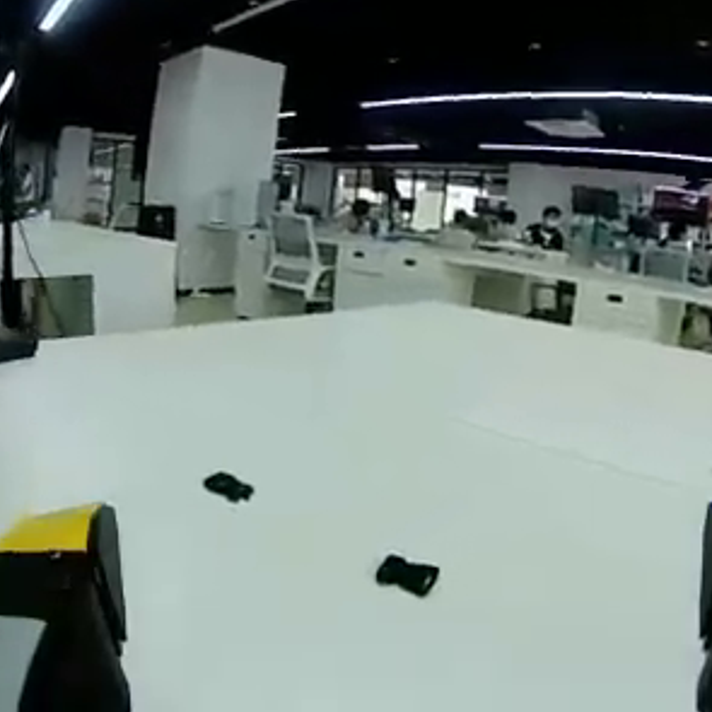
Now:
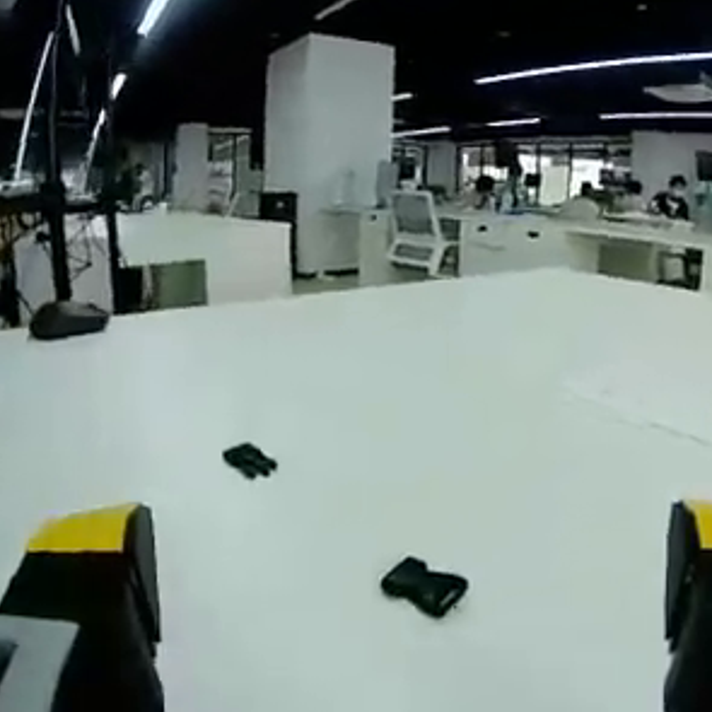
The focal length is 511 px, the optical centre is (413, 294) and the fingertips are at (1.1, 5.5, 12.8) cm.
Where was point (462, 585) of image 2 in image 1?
[435, 572]
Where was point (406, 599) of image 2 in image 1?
[395, 585]
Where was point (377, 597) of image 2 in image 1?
[370, 585]
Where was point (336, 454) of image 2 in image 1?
[298, 481]
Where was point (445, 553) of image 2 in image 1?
[414, 548]
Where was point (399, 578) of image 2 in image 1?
[386, 570]
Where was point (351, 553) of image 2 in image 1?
[330, 555]
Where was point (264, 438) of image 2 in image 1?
[229, 465]
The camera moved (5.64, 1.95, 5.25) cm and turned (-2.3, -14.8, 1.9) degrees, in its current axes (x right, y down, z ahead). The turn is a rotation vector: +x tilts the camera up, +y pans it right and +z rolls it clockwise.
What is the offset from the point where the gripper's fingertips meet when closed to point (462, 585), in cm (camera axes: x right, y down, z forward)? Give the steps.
Same point in image 1: (435, 572)
Lens distortion: significant, but it mostly cancels in the depth
Without the rotation = (435, 572) rotated by (2.3, 14.8, -1.9) degrees = (579, 555)
Parallax in x = 579 − 462 = 117 px
Pixels from centre = 579 − 413 = 166 px
Depth = (focal length × move right − pixels from centre × move ahead) ÷ parallax = (511 × 5.64 − 166 × 5.25) ÷ 117 = (2882.04 − 871.5) ÷ 117 = 2010.54 ÷ 117 = 17.2 cm
Right of the camera ≈ 1.9 cm
Down from the camera ≈ 11.1 cm
Offset = (right, down, depth) − fingertips = (1.9, 11.1, 17.2) − (1.1, 5.5, 12.8) = (0.8, 5.6, 4.4) cm
Would closing now pinch that exact spot? no
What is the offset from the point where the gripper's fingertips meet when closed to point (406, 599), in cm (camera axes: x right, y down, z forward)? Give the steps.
Same point in image 1: (395, 585)
Lens distortion: significant, but it mostly cancels in the depth
Without the rotation = (395, 585) rotated by (2.3, 14.8, -1.9) degrees = (537, 564)
Parallax in x = 537 − 406 = 131 px
Pixels from centre = 537 − 413 = 124 px
Depth = (focal length × move right − pixels from centre × move ahead) ÷ parallax = (511 × 5.64 − 124 × 5.25) ÷ 131 = (2882.04 − 651) ÷ 131 = 2231.04 ÷ 131 = 17.0 cm
Right of the camera ≈ -0.3 cm
Down from the camera ≈ 11.7 cm
Offset = (right, down, depth) − fingertips = (-0.3, 11.7, 17.0) − (1.1, 5.5, 12.8) = (-1.4, 6.2, 4.2) cm
Would closing now pinch that exact spot? no
